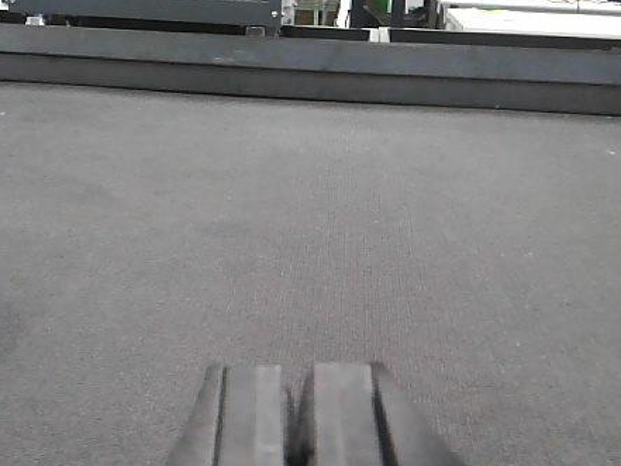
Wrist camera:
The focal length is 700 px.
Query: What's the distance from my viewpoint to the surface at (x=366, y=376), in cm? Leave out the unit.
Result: 10.8
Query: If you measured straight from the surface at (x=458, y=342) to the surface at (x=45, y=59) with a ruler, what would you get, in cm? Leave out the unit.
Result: 83.2
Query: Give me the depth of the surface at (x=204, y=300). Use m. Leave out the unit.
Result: 0.461
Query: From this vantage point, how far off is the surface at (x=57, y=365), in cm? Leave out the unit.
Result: 38.7
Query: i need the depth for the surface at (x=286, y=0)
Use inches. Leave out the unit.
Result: 68.1
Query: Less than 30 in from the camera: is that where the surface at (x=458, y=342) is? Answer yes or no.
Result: Yes
